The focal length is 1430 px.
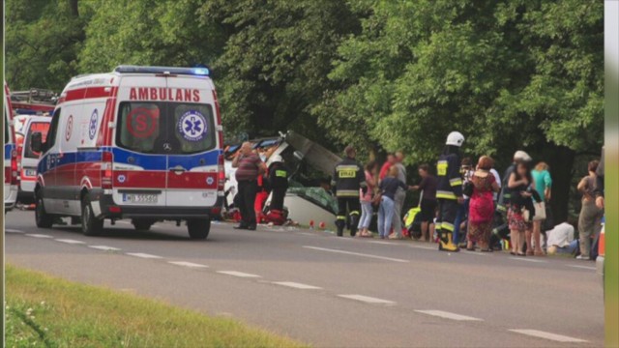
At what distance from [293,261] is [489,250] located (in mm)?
6183

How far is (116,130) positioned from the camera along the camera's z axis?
72.3 feet

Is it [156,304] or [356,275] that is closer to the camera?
[156,304]

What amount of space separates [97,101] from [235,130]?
25547 millimetres

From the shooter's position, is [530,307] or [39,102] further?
[39,102]

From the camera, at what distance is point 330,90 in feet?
141

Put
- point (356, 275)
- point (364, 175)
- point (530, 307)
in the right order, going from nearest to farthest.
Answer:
point (530, 307), point (356, 275), point (364, 175)

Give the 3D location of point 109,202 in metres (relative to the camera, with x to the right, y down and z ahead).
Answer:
(-3.11, 0.44, 22.25)

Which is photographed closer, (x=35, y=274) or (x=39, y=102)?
(x=35, y=274)

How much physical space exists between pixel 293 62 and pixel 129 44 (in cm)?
1094

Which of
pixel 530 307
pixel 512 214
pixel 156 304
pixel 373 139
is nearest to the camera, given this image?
pixel 156 304

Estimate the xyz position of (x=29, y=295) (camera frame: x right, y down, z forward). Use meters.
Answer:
(-2.17, 0.94, 11.11)

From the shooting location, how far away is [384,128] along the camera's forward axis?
3556 cm

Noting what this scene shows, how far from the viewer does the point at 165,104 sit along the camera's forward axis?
72.2ft

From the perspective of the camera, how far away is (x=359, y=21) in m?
42.3

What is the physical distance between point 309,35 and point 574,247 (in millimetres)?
18541

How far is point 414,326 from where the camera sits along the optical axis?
1088 cm

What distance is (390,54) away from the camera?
36500 mm

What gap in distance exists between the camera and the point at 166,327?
9102 mm

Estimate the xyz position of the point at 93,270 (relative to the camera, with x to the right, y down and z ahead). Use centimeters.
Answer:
(-239, 107, 1584)

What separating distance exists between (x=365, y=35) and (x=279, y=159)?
4.48m

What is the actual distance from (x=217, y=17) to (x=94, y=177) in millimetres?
26173

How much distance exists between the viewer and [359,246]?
23312 mm
